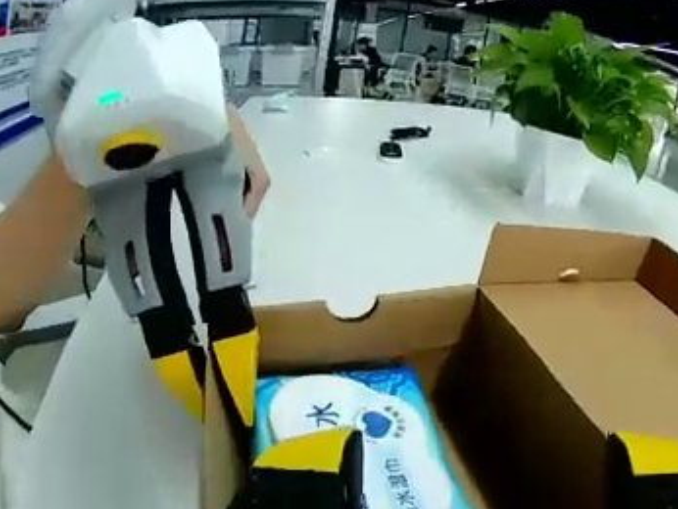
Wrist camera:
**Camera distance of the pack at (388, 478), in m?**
0.153

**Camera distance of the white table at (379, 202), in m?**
0.600

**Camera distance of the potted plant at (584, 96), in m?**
0.506

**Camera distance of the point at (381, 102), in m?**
1.580

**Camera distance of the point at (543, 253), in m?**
0.236

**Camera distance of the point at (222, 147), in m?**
0.178

